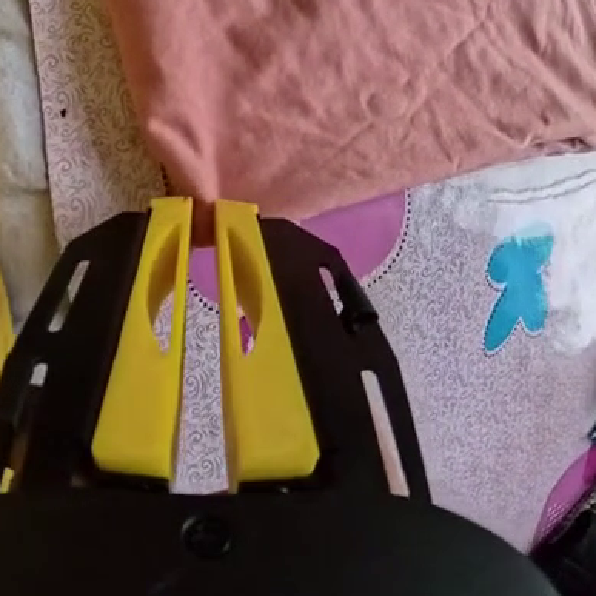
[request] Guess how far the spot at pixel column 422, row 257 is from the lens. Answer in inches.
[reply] 10.9 inches
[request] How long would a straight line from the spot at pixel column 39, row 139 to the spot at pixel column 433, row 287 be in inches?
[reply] 9.9 inches
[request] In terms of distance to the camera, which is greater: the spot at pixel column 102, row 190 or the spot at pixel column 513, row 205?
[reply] the spot at pixel column 513, row 205
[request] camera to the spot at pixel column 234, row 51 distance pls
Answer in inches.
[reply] 6.9 inches
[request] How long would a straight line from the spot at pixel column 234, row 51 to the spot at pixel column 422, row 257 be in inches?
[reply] 6.8 inches
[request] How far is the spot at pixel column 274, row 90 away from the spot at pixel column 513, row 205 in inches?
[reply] 8.7 inches
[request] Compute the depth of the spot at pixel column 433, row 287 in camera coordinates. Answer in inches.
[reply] 11.4 inches
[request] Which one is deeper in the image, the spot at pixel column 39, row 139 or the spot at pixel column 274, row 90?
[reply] the spot at pixel column 274, row 90
